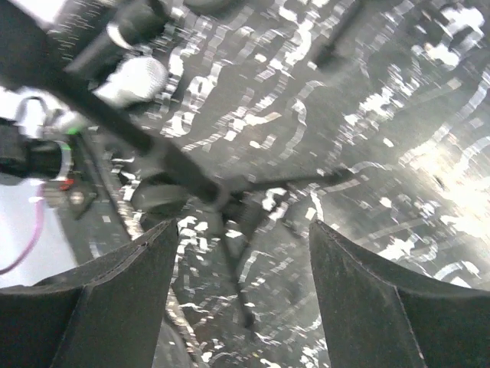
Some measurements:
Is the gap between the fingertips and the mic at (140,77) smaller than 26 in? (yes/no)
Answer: Yes.
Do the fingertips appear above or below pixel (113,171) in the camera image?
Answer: Below.
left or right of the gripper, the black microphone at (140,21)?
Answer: Left.
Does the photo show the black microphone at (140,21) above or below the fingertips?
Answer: Above.
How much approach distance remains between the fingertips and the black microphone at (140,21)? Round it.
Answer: Approx. 12 in.
